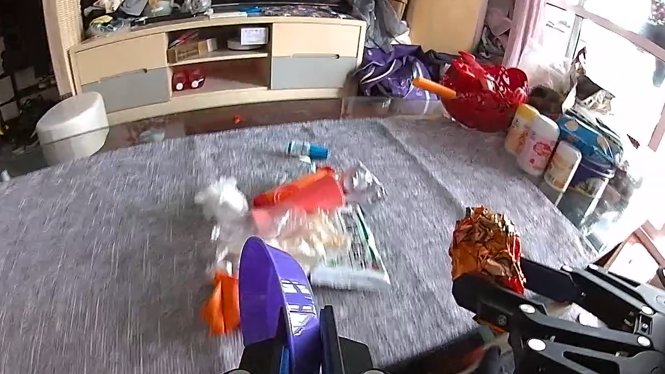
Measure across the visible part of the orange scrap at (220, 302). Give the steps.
Physical span ≈ 4.7 cm
Endpoints: (219, 270), (222, 334)
Span in the image = √((222 - 219)² + (334 - 270)²) = 64 px
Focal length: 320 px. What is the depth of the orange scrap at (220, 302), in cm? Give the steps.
Depth = focal length · physical span / span in the image = 320 · 4.7 / 64 = 23.5 cm
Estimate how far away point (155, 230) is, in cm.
31.2
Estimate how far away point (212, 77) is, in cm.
156.5
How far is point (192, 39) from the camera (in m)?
1.314
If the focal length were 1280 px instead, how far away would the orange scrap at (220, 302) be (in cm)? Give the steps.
Depth = focal length · physical span / span in the image = 1280 · 4.7 / 64 = 94.0 cm
